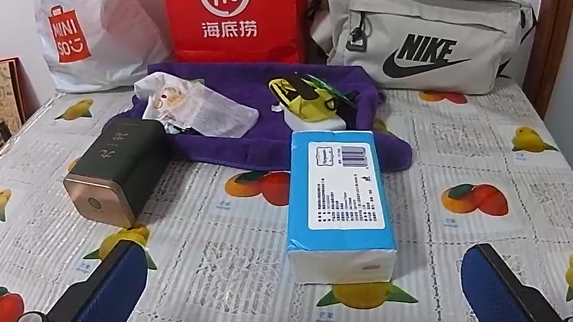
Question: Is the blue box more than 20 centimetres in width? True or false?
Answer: False.

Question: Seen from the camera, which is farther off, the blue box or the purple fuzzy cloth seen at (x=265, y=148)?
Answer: The purple fuzzy cloth.

